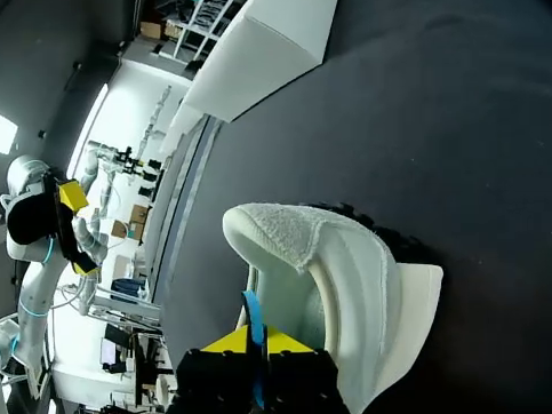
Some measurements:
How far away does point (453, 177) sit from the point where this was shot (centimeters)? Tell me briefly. Point (453, 177) sits 13.2 centimeters from the camera.
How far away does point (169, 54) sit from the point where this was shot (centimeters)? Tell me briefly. Point (169, 54) sits 379.1 centimeters from the camera.
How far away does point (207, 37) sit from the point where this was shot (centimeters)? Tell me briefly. Point (207, 37) sits 316.8 centimeters from the camera.
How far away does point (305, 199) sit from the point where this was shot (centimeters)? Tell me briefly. Point (305, 199) sits 26.0 centimeters from the camera.
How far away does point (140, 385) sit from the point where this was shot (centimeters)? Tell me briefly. Point (140, 385) sits 111.5 centimeters from the camera.
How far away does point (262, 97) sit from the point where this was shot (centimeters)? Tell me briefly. Point (262, 97) sits 46.9 centimeters from the camera.
